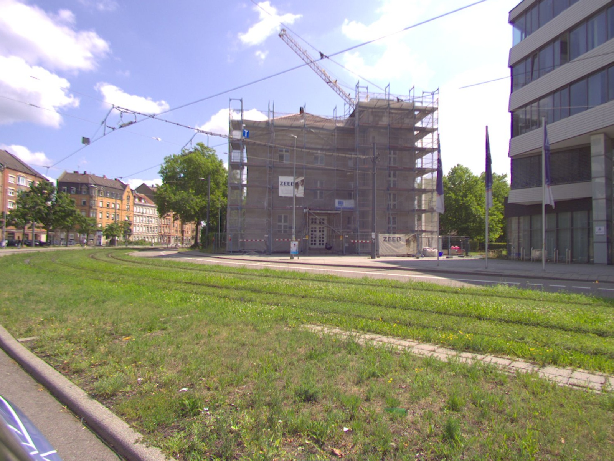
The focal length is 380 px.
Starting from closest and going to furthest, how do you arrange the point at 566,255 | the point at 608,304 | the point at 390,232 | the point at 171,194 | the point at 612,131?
1. the point at 608,304
2. the point at 612,131
3. the point at 566,255
4. the point at 390,232
5. the point at 171,194

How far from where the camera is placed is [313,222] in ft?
128

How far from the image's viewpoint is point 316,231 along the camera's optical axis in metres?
39.1

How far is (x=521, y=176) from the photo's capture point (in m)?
30.0

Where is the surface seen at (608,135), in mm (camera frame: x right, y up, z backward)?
(19705, 6016, -24243)

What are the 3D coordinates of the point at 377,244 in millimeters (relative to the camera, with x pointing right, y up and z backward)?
(6018, -1150, -32431)

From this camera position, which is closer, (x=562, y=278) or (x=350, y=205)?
(x=562, y=278)

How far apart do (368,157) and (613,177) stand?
19013 millimetres

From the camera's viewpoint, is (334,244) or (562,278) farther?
(334,244)

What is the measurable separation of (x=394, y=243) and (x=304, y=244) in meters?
9.75

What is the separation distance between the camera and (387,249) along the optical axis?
107 ft

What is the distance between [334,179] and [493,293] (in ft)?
98.0

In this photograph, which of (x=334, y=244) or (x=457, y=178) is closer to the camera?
(x=334, y=244)

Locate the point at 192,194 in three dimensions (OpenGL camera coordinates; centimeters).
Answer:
(-1728, 528, -5864)

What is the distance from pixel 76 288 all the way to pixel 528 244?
3312cm

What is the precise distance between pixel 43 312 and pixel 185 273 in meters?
9.88

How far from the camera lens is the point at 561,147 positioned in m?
27.3

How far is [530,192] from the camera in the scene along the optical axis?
29193 mm

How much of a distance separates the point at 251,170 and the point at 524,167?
79.5 feet

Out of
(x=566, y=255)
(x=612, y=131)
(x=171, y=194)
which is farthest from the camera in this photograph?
(x=171, y=194)

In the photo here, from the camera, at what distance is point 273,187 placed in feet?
121

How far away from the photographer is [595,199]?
2399 cm

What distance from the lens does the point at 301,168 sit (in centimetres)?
3734
